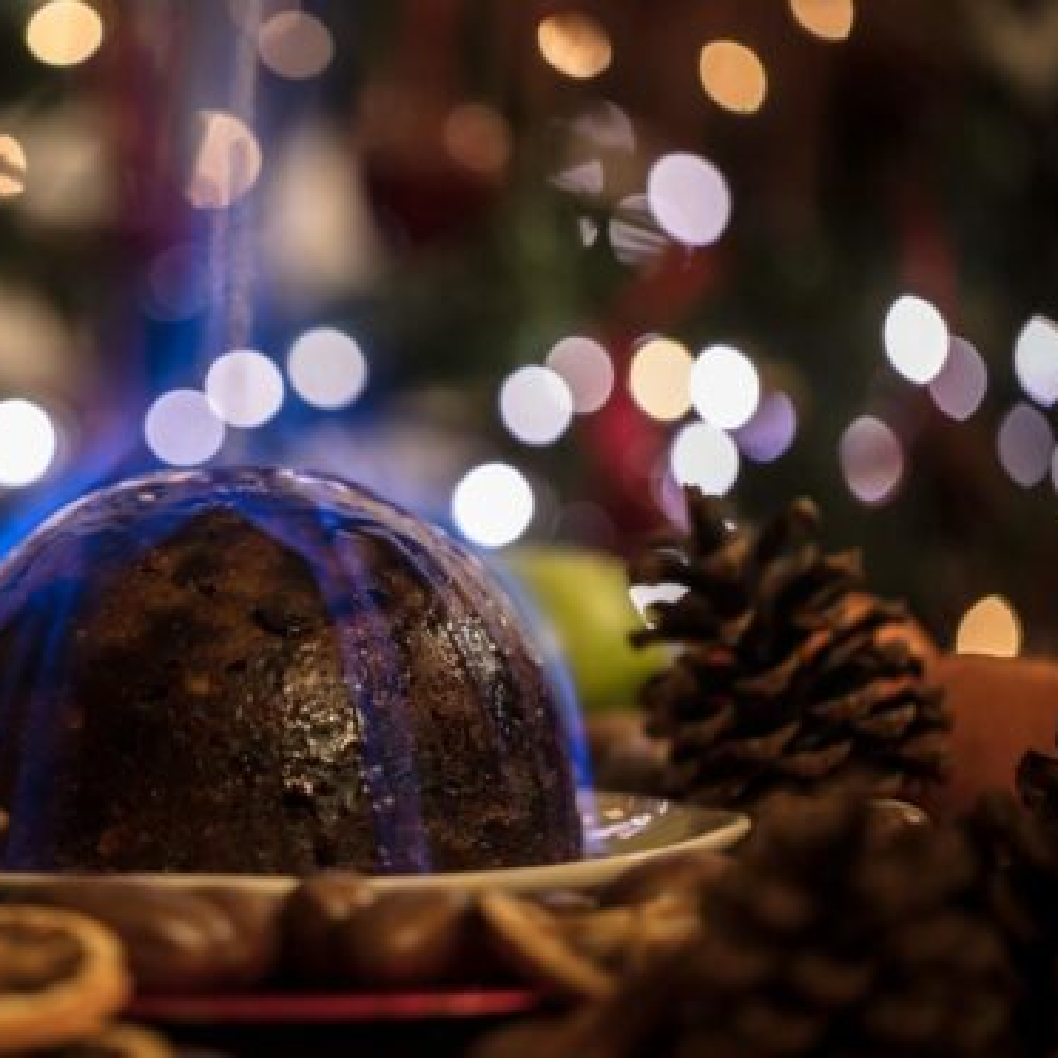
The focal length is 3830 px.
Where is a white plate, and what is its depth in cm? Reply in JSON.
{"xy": [601, 860], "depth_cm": 73.5}
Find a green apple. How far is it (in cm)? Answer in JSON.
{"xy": [587, 621], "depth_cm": 118.8}
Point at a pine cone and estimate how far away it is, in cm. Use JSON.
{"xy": [783, 666], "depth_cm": 80.8}
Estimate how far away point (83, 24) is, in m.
1.64
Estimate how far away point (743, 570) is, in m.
0.81
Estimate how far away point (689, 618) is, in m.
0.82
